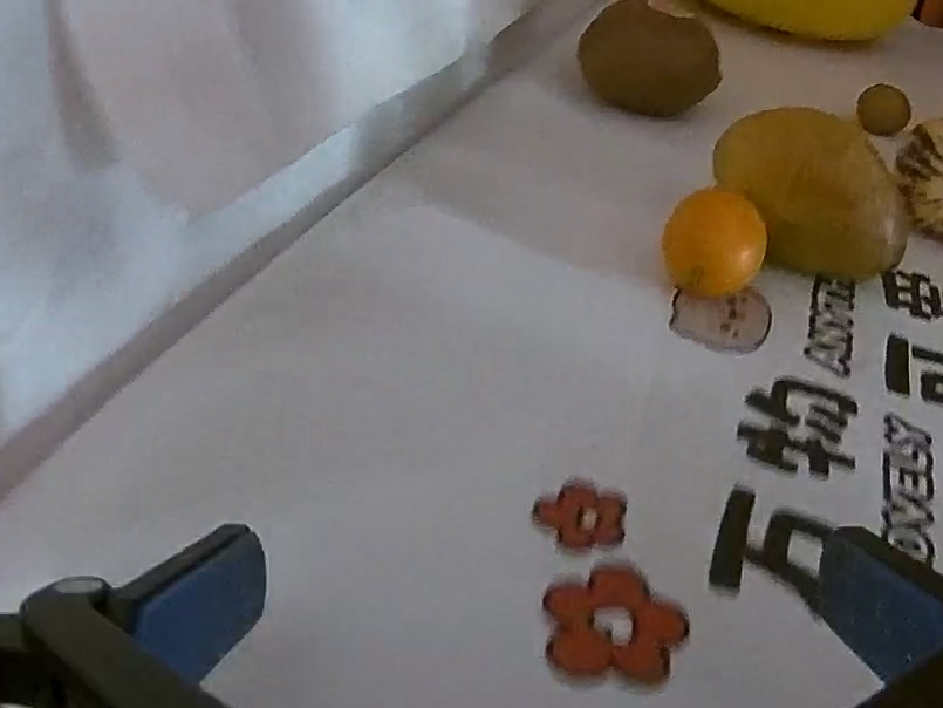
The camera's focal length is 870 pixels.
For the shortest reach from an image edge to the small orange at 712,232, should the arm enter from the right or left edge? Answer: right
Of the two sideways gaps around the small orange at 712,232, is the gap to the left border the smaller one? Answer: no
